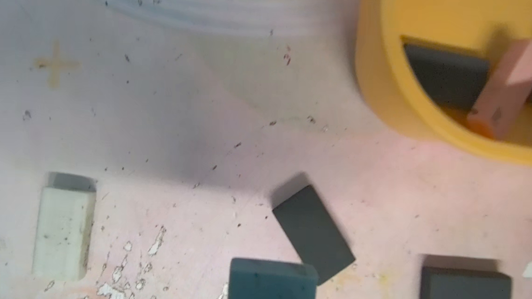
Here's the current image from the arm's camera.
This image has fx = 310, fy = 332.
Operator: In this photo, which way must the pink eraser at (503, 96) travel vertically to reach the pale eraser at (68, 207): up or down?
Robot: down
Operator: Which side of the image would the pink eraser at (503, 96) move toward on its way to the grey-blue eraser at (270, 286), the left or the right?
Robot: left
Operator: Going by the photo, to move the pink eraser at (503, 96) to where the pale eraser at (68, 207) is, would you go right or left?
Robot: left
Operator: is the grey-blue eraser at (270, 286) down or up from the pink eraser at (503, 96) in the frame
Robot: down
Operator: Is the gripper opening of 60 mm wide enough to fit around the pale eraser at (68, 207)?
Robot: Yes
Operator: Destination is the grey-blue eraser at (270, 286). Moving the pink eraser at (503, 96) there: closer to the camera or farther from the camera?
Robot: closer
